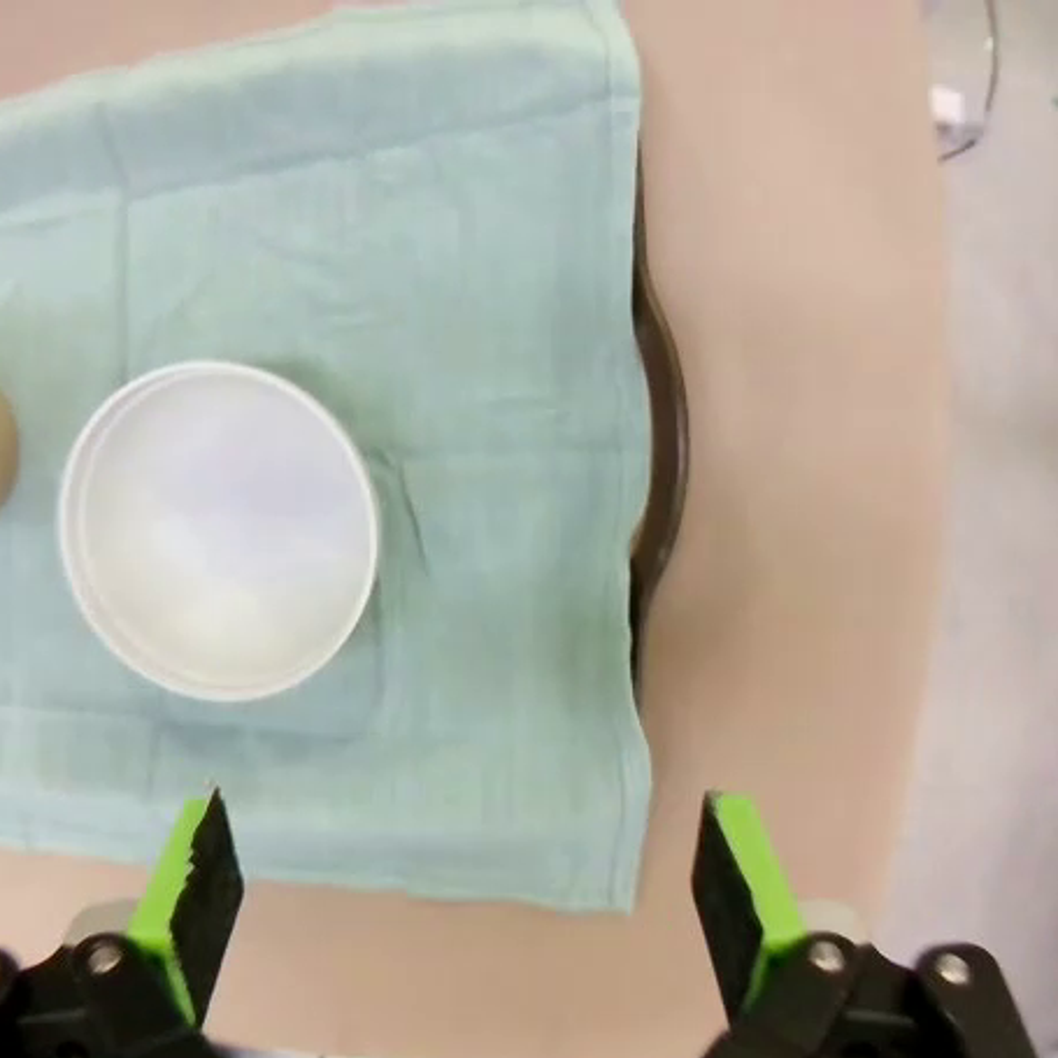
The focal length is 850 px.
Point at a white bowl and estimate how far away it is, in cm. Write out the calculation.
Location: (217, 526)
Endpoints: (207, 698), (229, 364)
Size in pixels = sqrt((229 - 207)**2 + (698 - 364)**2) = 335 px
True size ~ 11.5 cm
Distance from the camera = focal length * true size / size in pixels = 850 * 11.5 / 335 = 29.2 cm
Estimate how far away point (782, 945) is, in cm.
9.2
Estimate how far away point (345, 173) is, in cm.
29.0
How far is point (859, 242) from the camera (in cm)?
27.4
